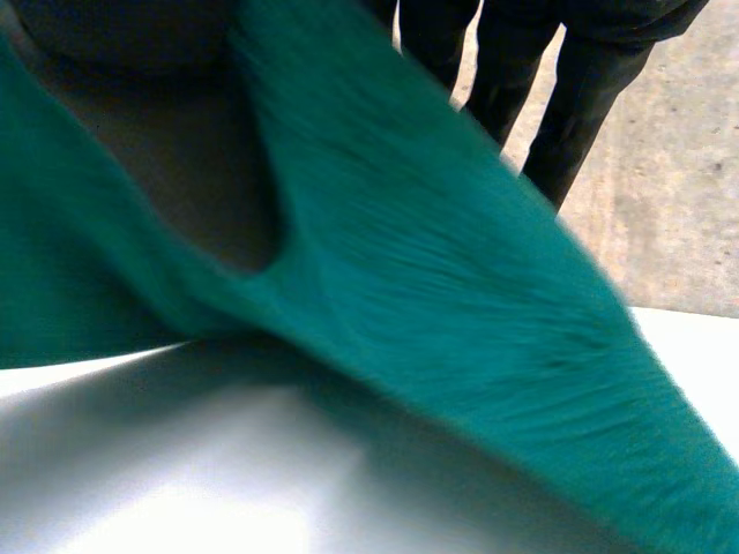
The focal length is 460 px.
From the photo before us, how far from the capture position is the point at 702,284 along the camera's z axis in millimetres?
473

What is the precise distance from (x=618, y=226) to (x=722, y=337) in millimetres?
166

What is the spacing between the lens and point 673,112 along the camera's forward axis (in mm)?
467

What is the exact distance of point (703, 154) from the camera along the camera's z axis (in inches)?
18.02

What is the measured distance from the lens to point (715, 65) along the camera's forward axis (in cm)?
44.3

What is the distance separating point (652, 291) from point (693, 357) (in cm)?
19.5

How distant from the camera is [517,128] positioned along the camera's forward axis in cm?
55.5

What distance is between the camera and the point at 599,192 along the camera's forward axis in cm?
51.5

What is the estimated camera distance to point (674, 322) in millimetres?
435

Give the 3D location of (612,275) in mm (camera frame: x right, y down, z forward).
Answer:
(283, 2, 519)

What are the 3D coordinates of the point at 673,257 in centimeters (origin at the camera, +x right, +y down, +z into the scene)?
(33.0, -1.6, 48.3)

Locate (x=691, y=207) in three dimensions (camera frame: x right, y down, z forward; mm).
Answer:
(339, -69, 469)

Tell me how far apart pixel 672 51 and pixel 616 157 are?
11.3cm

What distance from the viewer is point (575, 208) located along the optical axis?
1.745 feet

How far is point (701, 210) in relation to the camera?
18.28 inches
